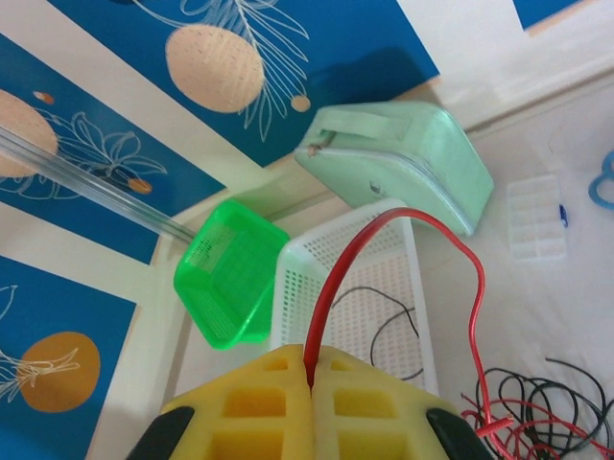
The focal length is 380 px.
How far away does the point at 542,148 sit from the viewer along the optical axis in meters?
0.573

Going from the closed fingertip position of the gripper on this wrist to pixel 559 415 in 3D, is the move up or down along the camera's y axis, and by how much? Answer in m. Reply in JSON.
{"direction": "down", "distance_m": 0.173}

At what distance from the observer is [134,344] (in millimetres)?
927

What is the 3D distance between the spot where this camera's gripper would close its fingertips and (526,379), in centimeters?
46.6

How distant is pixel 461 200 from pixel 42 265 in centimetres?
85.6

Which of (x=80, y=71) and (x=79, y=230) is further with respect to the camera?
(x=79, y=230)

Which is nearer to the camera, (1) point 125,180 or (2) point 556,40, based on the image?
(2) point 556,40

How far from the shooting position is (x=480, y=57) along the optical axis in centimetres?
57.7

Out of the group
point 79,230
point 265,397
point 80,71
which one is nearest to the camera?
point 265,397

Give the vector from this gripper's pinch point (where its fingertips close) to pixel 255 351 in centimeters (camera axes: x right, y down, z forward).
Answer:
(-10.4, 21.8, 68.6)

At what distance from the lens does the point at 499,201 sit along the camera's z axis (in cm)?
57.8

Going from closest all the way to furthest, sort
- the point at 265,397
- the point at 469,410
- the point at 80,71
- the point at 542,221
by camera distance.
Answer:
the point at 265,397 < the point at 469,410 < the point at 542,221 < the point at 80,71

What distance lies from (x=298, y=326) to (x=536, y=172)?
0.450 metres

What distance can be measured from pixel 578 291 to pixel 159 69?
71.3 centimetres

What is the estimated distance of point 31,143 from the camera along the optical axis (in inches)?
33.23

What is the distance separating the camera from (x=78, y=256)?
88.2cm

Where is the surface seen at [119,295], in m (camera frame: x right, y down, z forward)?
(-0.462, 0.163, 0.933)

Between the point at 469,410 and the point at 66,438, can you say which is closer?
the point at 469,410

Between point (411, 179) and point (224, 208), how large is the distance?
0.589 meters

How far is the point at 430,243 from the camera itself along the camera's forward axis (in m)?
0.626

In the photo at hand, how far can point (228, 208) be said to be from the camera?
954 millimetres

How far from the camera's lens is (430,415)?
6.1 cm

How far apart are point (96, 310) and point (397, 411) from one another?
972 millimetres

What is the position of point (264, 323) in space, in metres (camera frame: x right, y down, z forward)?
(-0.078, 0.179, 0.722)

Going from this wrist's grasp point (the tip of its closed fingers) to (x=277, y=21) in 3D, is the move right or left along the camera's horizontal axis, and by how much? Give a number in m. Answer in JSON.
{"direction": "left", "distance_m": 0.042}

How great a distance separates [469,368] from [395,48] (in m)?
0.479

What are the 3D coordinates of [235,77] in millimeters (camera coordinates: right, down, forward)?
(-120, -265, 650)
